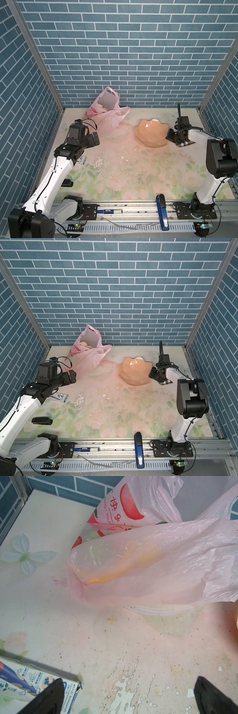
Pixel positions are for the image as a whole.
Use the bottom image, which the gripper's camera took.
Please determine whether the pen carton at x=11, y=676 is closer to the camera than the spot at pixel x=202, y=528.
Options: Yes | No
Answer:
No
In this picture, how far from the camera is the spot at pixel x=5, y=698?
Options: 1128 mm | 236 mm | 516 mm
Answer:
236 mm
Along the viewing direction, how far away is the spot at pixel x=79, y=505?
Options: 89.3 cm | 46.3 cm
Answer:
46.3 cm
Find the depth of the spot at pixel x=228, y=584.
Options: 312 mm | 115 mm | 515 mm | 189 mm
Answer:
189 mm
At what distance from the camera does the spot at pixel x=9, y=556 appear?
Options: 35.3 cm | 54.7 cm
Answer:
35.3 cm
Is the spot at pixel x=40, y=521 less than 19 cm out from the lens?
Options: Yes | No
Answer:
No
